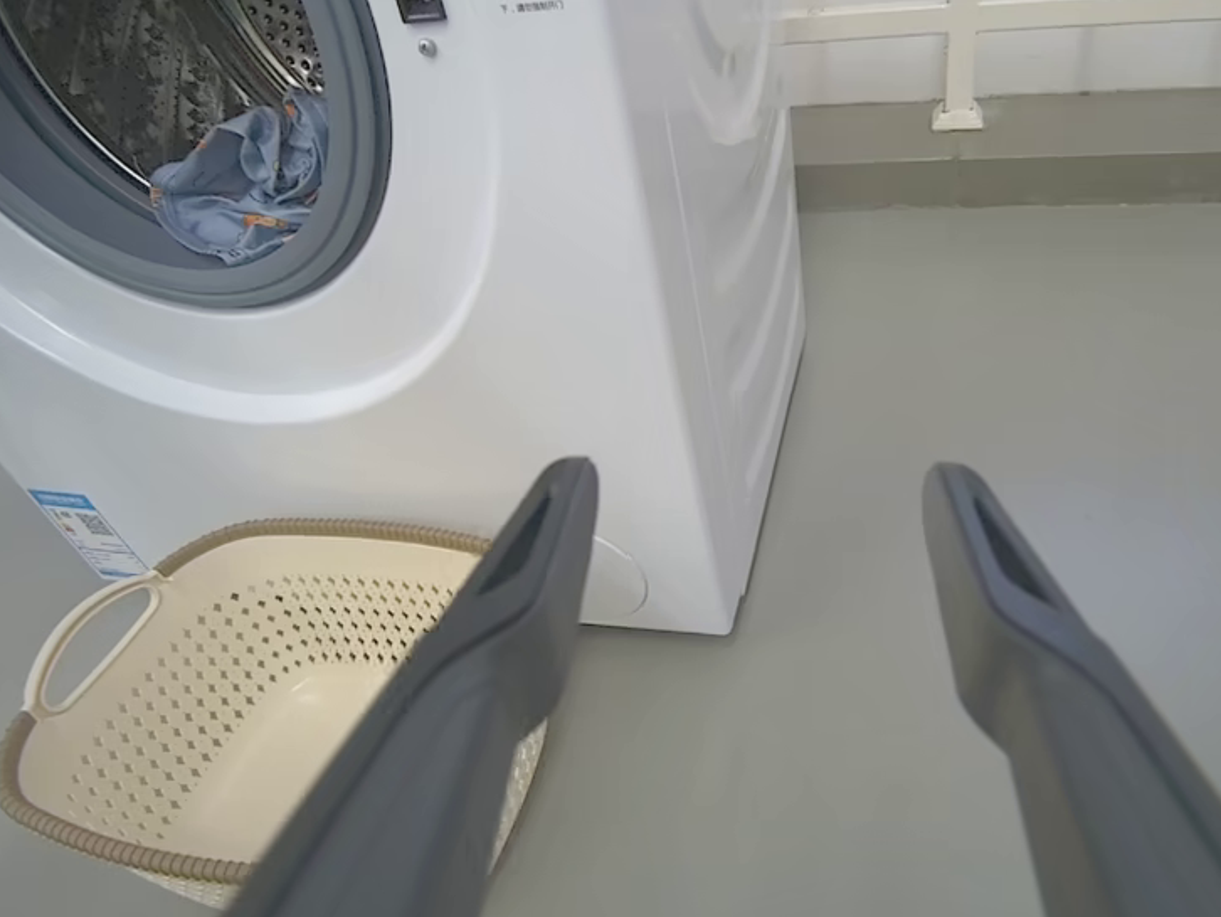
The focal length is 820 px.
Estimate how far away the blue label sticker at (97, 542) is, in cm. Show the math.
Real size ≈ 9.2 cm
Opposite edges: (53, 491), (127, 576)
Size in pixels = √((127 − 53)² + (576 − 491)²) = 113 px
Distance from the camera = focal length × real size / size in pixels = 820 × 9.2 / 113 = 66.8 cm
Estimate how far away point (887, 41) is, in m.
1.045
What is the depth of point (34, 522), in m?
0.794
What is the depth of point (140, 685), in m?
0.517
